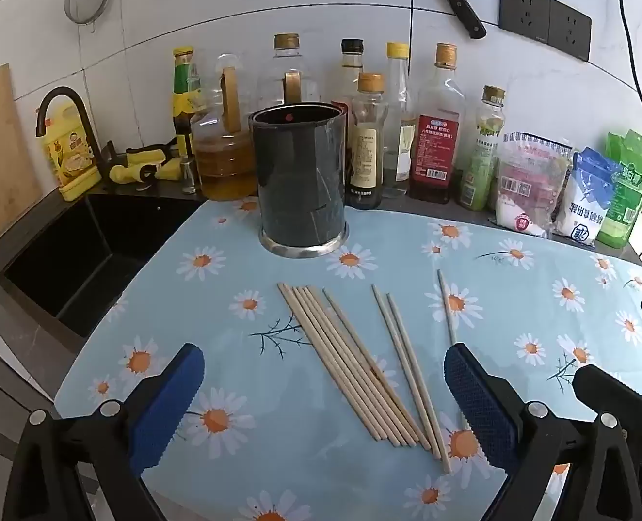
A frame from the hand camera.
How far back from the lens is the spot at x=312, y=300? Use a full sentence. The camera sees the spot at x=312, y=300 at a depth of 31.0 centimetres.
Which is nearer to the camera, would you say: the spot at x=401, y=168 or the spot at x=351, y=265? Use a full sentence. Weighing the spot at x=401, y=168 against the spot at x=351, y=265 for camera distance, the nearer is the spot at x=351, y=265.
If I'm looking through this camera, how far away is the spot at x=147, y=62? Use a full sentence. Seen from the camera, the spot at x=147, y=62 lies at a depth of 45.7 centimetres.
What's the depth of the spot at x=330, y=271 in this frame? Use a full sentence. The camera sees the spot at x=330, y=271 at a depth of 34.4 centimetres.
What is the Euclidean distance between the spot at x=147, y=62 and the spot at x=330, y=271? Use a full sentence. The spot at x=147, y=62 and the spot at x=330, y=271 are 59.6 centimetres apart.
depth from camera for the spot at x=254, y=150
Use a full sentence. The depth of the spot at x=254, y=150 is 30.6 centimetres.
